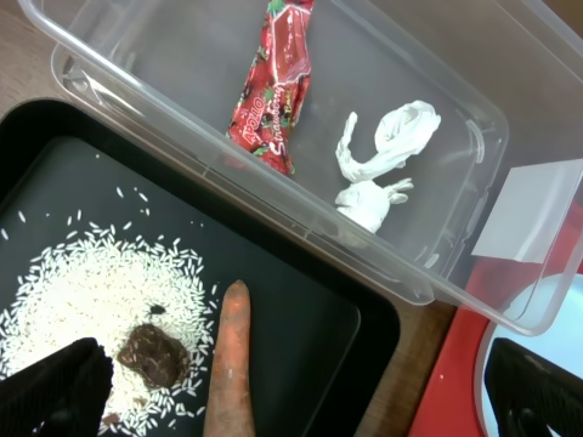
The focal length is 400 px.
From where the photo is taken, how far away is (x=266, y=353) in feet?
0.912

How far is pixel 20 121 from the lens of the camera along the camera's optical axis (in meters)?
0.216

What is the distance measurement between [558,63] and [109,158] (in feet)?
0.996

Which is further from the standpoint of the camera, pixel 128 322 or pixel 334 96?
pixel 334 96

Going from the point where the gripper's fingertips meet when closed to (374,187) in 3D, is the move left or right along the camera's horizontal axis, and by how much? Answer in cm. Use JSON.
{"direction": "right", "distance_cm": 5.8}

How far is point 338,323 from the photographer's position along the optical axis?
0.295 metres

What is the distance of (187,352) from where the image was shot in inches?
10.31

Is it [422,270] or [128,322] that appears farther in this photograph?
[128,322]

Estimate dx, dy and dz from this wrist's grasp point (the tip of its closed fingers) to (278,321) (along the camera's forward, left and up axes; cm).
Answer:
(18.7, 1.0, -3.9)

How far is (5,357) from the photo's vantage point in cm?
23.4

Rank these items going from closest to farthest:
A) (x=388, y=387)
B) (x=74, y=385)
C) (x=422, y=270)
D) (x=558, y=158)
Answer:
(x=74, y=385) → (x=422, y=270) → (x=558, y=158) → (x=388, y=387)

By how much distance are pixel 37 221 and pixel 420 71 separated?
30.1cm

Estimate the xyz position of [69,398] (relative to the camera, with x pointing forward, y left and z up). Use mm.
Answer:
(81, 46, -37)

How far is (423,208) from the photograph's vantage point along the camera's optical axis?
0.320 m

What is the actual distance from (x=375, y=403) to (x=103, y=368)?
0.842 feet

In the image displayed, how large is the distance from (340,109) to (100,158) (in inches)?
6.85

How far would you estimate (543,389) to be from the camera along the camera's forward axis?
2.84 inches

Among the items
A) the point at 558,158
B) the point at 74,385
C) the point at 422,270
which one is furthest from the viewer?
the point at 558,158

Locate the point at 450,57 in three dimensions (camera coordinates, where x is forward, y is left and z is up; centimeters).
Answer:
(30.9, -12.6, 12.8)

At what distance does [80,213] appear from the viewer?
0.250 meters

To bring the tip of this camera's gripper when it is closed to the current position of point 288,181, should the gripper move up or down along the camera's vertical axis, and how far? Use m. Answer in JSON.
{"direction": "up", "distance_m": 0.051}

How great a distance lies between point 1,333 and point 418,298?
0.283 m

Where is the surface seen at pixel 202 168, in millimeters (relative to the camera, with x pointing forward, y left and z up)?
(268, 60, 34)

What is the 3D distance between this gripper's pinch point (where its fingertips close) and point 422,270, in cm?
13.6

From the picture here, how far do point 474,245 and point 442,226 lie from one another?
0.030 meters

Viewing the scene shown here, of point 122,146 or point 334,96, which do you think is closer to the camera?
point 122,146

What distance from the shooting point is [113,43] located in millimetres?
262
